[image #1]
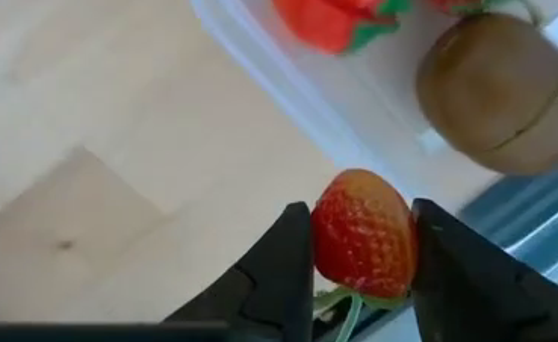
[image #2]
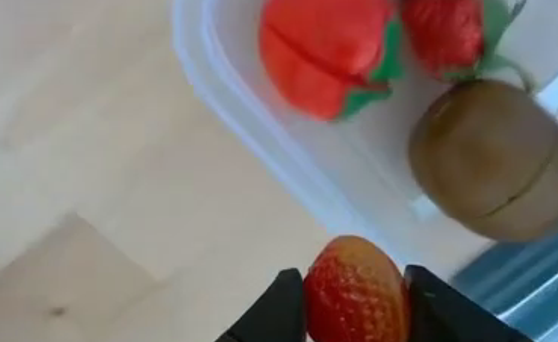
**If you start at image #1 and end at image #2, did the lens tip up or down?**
up

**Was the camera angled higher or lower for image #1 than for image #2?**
lower

